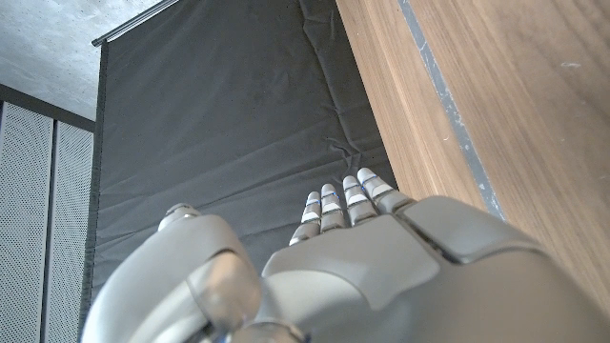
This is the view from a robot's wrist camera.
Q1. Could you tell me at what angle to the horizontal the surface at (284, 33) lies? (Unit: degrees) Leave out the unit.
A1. 89

